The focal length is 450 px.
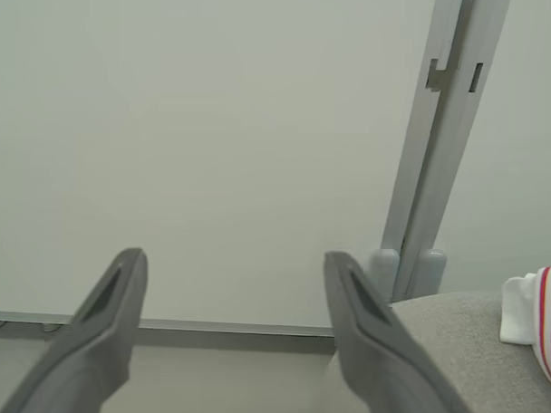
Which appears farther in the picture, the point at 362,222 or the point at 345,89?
the point at 362,222

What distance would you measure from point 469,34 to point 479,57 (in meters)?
0.03

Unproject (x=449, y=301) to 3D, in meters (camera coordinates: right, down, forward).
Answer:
(0.155, 0.085, 0.409)

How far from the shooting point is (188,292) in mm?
715

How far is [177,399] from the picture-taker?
0.69 m

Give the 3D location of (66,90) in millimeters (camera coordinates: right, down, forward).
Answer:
(-275, -155, 576)

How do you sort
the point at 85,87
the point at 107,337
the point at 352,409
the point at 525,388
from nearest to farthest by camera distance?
the point at 107,337 → the point at 525,388 → the point at 352,409 → the point at 85,87

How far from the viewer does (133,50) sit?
0.56 m

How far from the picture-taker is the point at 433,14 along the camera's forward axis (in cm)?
57.0

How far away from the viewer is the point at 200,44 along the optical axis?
0.57 metres

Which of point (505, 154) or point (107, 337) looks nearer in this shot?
point (107, 337)

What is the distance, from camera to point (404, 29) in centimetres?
57.5

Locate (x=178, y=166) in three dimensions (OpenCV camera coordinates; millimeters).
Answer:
(-136, -57, 626)

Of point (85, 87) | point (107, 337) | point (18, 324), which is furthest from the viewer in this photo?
point (18, 324)

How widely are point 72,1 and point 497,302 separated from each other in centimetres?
56.3

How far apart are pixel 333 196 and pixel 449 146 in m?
0.16

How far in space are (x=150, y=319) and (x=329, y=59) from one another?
0.49 m

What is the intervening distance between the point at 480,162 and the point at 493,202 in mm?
67

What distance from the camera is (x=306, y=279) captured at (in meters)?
0.71

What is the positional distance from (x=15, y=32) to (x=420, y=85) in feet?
1.68

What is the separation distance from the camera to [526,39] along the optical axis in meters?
0.58

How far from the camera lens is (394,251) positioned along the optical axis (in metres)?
0.69

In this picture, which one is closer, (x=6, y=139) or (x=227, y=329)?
(x=6, y=139)
